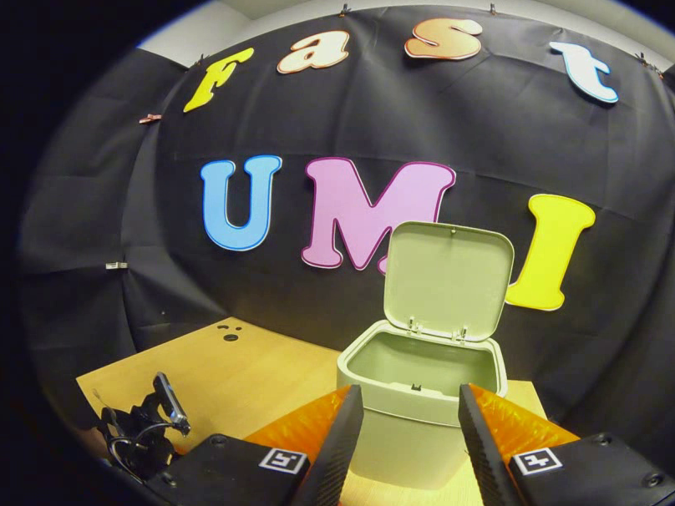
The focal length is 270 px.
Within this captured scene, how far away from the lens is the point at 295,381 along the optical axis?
0.609 m

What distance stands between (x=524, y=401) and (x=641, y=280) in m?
0.471

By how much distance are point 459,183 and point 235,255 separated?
0.648 metres

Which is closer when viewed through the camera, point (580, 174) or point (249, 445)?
point (249, 445)

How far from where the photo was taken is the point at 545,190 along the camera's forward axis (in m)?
0.405

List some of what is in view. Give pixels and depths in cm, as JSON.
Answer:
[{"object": "small square black-and-white markers", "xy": [283, 460], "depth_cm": 6.2}]

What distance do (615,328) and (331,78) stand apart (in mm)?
1042

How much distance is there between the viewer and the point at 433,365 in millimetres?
404

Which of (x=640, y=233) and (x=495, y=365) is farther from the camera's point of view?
(x=640, y=233)

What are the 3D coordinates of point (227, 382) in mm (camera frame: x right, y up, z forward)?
(-308, -350, 575)

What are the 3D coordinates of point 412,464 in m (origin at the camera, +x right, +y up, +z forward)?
(0.070, -0.305, 0.232)

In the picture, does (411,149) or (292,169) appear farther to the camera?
(292,169)

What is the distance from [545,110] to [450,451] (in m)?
0.717

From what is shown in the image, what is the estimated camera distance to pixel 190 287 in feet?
2.905

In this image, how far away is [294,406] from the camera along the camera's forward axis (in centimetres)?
50.9

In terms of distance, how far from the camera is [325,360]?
28.34 inches

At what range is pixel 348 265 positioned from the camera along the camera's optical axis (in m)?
0.632

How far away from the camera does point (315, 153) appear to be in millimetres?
603
